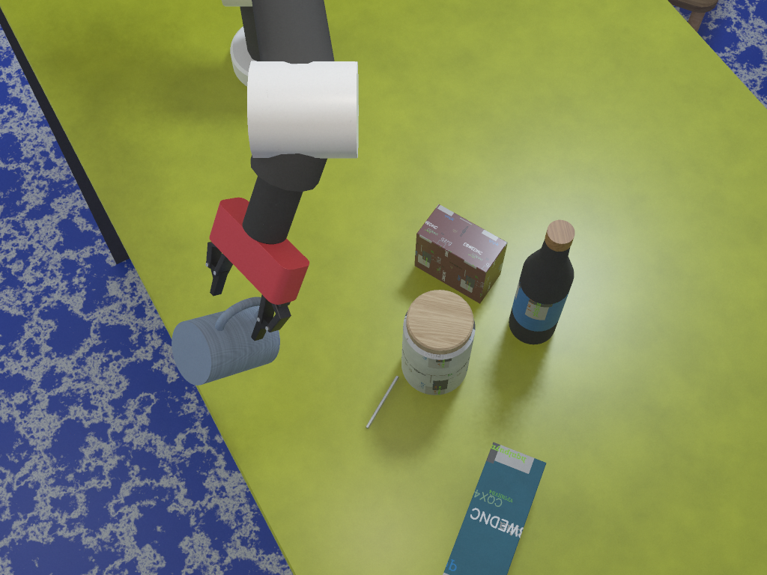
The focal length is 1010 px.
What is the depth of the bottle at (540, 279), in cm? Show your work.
Physical size ~ 5.8 cm
Edge pixels: (521, 273), (569, 289)
Size in the image = sqrt((569 - 521)**2 + (289 - 273)**2) = 51 px
Depth = focal length * physical size / size in the image = 1010 * 5.8 / 51 = 114.9 cm
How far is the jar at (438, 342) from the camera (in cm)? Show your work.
Physical size ~ 7.8 cm
Edge pixels: (402, 337), (471, 347)
Size in the image = sqrt((471 - 402)**2 + (347 - 337)**2) = 70 px
Depth = focal length * physical size / size in the image = 1010 * 7.8 / 70 = 112.5 cm
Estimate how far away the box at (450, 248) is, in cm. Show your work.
Physical size ~ 12.0 cm
Edge pixels: (419, 230), (499, 276)
Size in the image = sqrt((499 - 419)**2 + (276 - 230)**2) = 92 px
Depth = focal length * physical size / size in the image = 1010 * 12.0 / 92 = 131.7 cm
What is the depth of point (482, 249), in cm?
124.6
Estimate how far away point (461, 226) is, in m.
1.261
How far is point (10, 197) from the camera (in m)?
2.483
